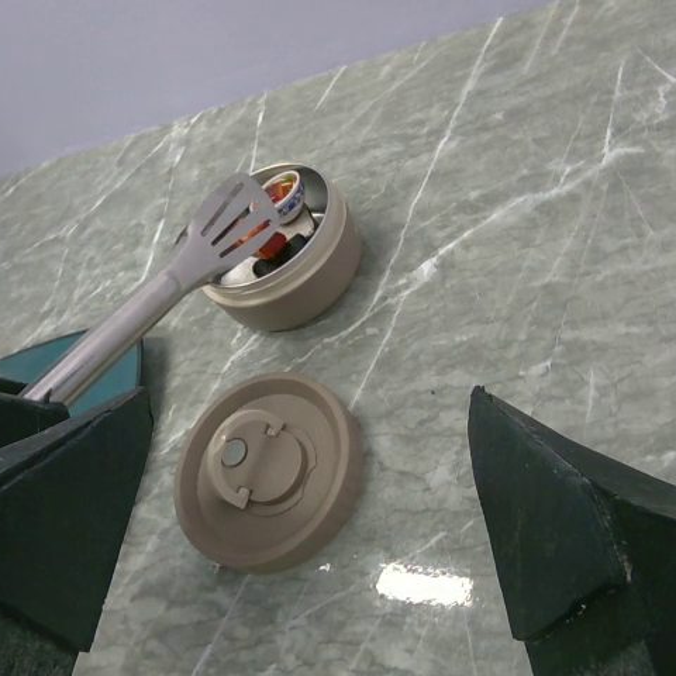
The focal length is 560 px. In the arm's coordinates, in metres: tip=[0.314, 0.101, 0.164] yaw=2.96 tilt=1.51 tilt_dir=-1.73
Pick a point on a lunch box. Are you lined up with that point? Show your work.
Lunch box: pixel (309, 275)
Spot straight below the gripper: (461, 548)
Offset right in the picture: about -0.061 m
Offset up in the picture: about 0.161 m
Picture right, in the arm's axes = (cos(yaw), sin(yaw)) = (cos(2.96), sin(2.96)) = (-0.984, 0.181)
Picture up, in the arm's axes = (-sin(yaw), cos(yaw)) = (-0.181, -0.984)
Move = offset right * picture right + offset up * picture up = -0.061 * (-0.984, 0.181) + 0.161 * (-0.181, -0.984) = (0.031, -0.169) m
Target = tip + move = (0.314, 0.101) + (0.031, -0.169) = (0.345, -0.068) m
Distance to move = sqrt(0.031^2 + (-0.169)^2) = 0.172 m
Lined up (within 0.02 m)? 0.172 >= 0.02, so no
